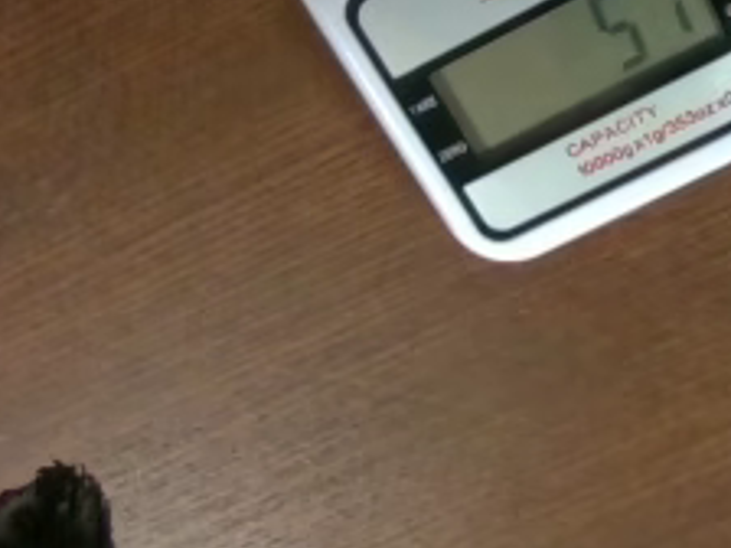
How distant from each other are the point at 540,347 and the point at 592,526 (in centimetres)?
4.7

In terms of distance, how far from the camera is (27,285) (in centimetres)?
25.7

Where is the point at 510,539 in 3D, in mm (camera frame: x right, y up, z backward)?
(34, -62, -252)

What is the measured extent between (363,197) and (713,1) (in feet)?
0.281

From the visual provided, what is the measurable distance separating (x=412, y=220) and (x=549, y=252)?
30 millimetres

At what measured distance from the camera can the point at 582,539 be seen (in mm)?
248

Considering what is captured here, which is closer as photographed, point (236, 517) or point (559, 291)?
point (559, 291)

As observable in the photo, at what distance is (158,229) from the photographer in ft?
0.802

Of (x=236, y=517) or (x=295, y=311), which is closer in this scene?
(x=295, y=311)

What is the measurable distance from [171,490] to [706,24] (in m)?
0.164

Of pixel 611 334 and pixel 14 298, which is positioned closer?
pixel 611 334

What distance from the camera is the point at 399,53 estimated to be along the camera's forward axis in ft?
0.642

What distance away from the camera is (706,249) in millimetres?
216

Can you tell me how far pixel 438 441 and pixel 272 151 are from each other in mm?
75

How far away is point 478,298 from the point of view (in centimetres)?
23.2

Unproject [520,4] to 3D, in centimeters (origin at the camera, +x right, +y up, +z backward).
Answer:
(2.7, 4.8, -18.7)

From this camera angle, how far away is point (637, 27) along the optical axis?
185 mm

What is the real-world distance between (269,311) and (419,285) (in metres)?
0.034

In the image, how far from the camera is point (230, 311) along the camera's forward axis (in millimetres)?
247

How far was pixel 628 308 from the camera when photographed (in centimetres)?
22.5

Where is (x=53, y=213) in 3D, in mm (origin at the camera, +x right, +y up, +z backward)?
(-64, 14, -249)
